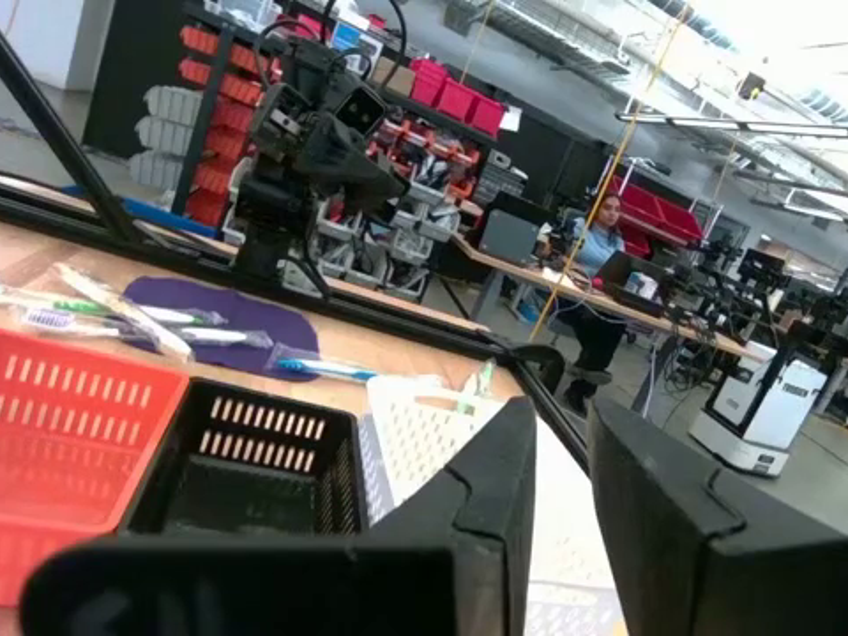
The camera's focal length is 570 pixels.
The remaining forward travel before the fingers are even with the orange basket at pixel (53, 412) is 20.7 centimetres.
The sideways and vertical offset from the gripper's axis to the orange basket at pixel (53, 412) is 28.6 centimetres to the left and 11.9 centimetres down.
